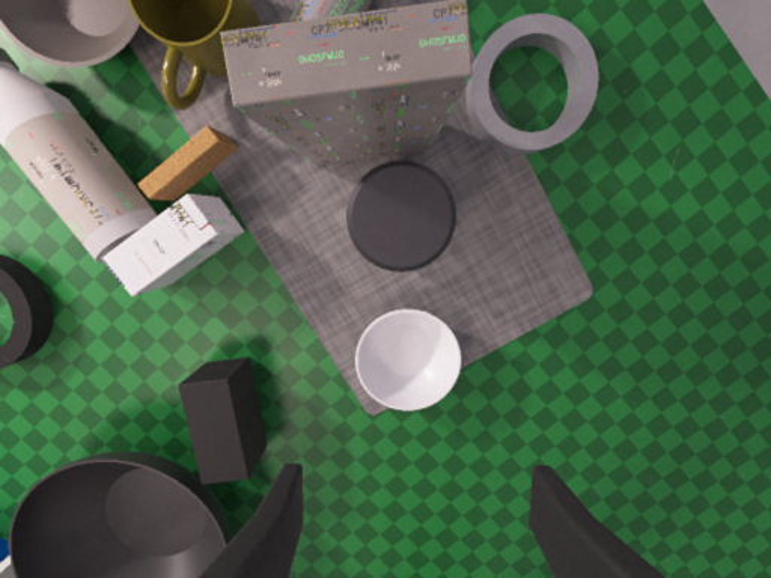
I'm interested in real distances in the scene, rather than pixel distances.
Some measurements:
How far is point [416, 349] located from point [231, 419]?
About 18 cm
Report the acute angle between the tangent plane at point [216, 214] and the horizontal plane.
About 90 degrees
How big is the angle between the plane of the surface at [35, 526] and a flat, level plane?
About 65 degrees
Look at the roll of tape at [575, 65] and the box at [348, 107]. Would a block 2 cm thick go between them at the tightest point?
Yes
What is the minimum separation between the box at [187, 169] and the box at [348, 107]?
About 7 cm
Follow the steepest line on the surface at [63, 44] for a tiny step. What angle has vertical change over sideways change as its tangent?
About 44 degrees
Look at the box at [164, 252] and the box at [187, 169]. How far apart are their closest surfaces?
About 2 cm
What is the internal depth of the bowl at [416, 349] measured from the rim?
About 3 cm
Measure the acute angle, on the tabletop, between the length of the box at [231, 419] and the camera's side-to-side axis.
About 82 degrees
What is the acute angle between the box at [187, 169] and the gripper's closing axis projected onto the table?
About 38 degrees
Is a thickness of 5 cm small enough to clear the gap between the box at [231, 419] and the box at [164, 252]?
Yes
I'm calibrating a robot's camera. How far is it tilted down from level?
About 80 degrees
